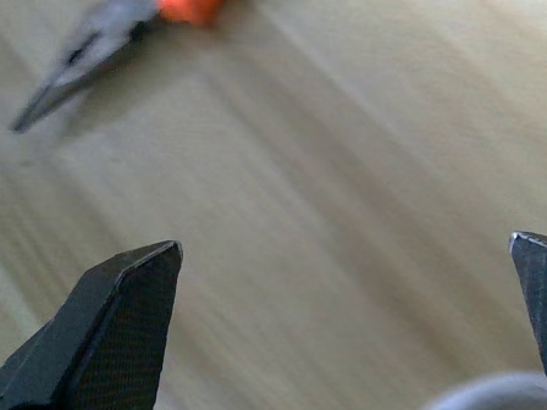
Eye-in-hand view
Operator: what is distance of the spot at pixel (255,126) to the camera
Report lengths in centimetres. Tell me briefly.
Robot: Looking through the camera, the spot at pixel (255,126) is about 16.4 centimetres away.
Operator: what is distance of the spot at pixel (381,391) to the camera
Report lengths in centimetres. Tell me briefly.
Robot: Looking through the camera, the spot at pixel (381,391) is about 13.7 centimetres away.
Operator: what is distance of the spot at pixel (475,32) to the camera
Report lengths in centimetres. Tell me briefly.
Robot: Looking through the camera, the spot at pixel (475,32) is about 15.2 centimetres away.
